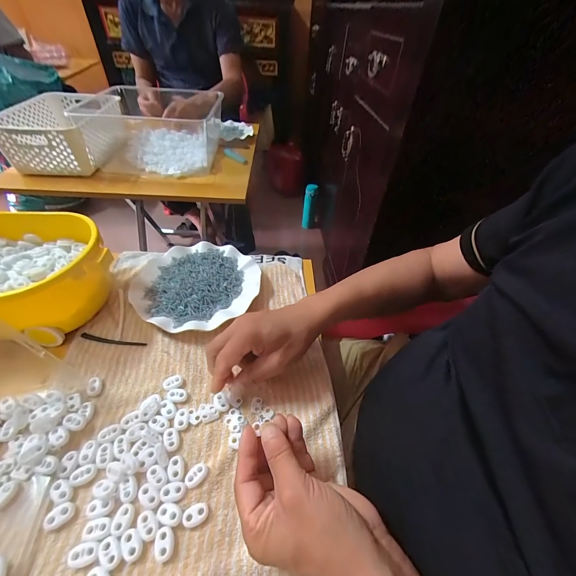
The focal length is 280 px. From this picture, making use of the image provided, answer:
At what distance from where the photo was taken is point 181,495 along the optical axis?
0.858 ft

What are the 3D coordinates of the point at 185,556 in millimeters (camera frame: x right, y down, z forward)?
(-86, 225, 237)

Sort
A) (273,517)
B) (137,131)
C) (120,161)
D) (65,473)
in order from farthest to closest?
(137,131)
(120,161)
(65,473)
(273,517)

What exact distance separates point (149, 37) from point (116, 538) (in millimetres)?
1481

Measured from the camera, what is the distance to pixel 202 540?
0.801ft

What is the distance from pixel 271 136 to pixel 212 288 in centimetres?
190.4

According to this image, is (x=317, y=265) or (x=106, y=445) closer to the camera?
(x=106, y=445)

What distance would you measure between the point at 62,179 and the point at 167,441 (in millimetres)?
726

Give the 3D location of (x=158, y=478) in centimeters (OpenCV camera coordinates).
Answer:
(-12.3, 18.1, 26.8)

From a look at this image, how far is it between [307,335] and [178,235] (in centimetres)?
115.4

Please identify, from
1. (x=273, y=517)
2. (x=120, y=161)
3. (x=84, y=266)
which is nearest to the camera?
(x=273, y=517)

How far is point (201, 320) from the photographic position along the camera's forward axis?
389 millimetres

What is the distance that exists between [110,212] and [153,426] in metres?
1.404

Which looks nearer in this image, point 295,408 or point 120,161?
point 295,408

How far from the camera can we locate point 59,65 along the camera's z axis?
1.698m

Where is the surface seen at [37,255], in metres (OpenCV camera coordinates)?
(-0.350, -0.045, 0.394)

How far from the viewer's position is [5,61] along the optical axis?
3.411ft

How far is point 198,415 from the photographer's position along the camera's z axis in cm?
31.4

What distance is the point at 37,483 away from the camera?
0.869 feet

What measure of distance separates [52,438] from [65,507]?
0.217 ft

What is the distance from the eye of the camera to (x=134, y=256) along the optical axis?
0.493 m

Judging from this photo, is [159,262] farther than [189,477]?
Yes

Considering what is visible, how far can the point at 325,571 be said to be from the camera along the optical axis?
183 millimetres
